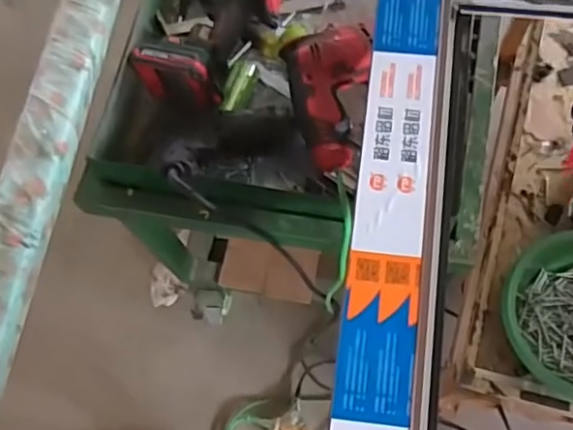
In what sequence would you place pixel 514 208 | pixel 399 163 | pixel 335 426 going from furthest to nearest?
1. pixel 514 208
2. pixel 399 163
3. pixel 335 426

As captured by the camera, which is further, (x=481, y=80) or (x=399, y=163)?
(x=481, y=80)

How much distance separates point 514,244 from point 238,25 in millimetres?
502

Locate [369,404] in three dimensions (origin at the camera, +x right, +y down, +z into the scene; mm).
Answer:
(71, 162, 502)

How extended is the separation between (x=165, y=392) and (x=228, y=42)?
97.9 cm

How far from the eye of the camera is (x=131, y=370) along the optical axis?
1.48 meters

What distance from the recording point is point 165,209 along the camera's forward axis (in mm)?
840

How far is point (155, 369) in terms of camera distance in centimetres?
150.4

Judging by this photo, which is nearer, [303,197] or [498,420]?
[303,197]

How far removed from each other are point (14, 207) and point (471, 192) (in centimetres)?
54.5

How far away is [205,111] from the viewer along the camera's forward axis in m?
0.80

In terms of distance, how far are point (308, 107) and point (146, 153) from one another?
246mm

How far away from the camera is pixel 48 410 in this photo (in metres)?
1.39

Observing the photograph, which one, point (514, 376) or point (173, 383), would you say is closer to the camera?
point (514, 376)

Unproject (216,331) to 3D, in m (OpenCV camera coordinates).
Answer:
(-0.177, 0.297, 1.518)

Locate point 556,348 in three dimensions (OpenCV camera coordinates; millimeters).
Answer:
(362, 178, 775)

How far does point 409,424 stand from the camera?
1.609 feet

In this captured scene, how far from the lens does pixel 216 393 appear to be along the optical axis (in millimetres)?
1521

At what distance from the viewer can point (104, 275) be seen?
143.9cm

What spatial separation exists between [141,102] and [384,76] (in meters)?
0.42

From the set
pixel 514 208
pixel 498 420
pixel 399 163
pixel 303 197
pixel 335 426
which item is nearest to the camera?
pixel 335 426

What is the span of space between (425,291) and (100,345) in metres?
1.11

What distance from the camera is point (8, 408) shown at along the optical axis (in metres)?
1.33
